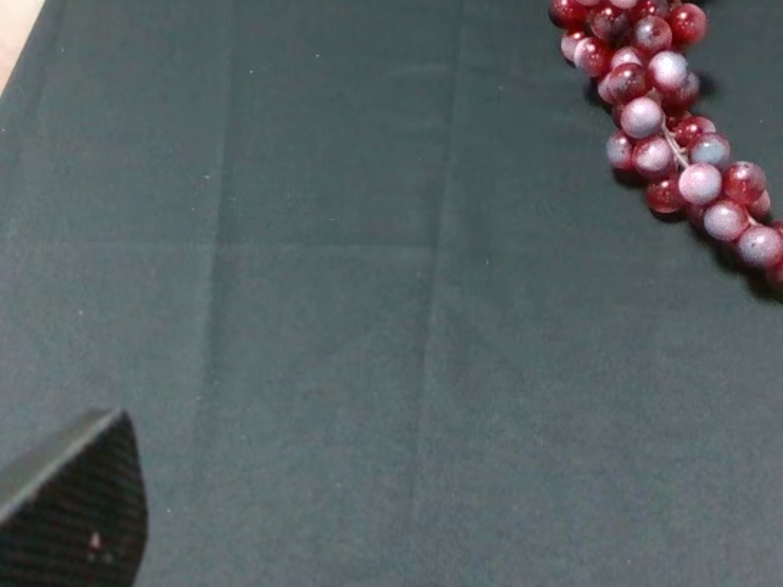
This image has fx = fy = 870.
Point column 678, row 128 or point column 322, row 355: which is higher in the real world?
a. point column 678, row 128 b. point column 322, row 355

a

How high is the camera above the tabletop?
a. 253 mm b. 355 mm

b

